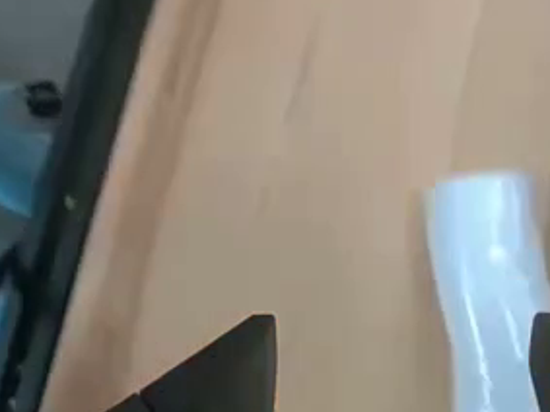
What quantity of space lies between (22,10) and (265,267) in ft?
4.198

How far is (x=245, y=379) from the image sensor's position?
0.274 ft

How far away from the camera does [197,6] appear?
0.678 ft

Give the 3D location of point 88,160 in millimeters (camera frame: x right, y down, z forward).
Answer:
(-58, -14, 207)

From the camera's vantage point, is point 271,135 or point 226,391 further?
point 271,135

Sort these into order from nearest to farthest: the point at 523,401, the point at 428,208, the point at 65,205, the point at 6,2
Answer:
the point at 523,401 → the point at 428,208 → the point at 65,205 → the point at 6,2

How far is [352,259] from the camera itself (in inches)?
7.00

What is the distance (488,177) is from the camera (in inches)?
6.35

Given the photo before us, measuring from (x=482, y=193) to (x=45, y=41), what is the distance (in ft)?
4.104

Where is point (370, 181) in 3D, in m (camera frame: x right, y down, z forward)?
(0.028, -0.007, 0.181)

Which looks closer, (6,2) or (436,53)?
(436,53)

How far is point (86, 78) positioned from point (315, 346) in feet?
0.375

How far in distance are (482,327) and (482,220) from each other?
0.090 feet

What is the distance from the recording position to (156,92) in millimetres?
205

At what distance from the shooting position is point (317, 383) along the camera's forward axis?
0.174 metres

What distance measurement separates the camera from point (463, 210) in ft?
0.530

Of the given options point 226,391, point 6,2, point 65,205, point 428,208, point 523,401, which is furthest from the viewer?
point 6,2

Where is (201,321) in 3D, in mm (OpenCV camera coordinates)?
(-21, 34, 187)

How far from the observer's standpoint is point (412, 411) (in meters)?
0.166

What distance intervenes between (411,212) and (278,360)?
0.056 m

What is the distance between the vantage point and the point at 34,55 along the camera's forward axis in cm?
127.2

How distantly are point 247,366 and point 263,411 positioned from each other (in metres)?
0.012

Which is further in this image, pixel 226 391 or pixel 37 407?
pixel 37 407
